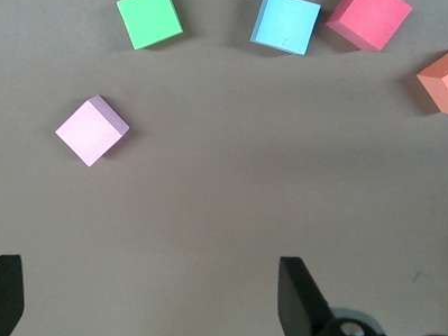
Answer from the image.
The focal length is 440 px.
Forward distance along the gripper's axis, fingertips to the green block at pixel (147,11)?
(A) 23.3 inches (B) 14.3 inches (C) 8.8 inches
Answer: (B) 14.3 inches
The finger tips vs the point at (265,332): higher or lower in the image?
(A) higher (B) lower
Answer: (A) higher
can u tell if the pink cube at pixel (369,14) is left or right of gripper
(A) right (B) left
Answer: (A) right
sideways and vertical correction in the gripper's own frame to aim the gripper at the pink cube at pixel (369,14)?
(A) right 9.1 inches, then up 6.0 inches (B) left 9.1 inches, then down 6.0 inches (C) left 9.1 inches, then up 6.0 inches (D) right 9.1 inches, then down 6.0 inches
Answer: (A) right 9.1 inches, then up 6.0 inches
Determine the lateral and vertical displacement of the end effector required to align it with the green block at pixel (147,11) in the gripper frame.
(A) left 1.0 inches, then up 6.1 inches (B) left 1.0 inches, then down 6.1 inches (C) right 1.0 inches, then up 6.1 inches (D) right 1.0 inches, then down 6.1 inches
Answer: (A) left 1.0 inches, then up 6.1 inches
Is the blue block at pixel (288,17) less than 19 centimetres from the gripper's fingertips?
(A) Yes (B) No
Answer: (B) No
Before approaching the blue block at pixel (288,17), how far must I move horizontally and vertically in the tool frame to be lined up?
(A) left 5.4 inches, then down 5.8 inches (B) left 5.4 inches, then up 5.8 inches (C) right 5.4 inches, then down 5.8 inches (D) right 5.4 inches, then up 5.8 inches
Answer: (D) right 5.4 inches, then up 5.8 inches
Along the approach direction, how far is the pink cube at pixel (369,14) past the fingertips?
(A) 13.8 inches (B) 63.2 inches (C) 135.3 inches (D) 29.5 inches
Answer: (A) 13.8 inches
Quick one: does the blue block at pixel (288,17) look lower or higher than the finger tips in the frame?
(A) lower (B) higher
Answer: (B) higher
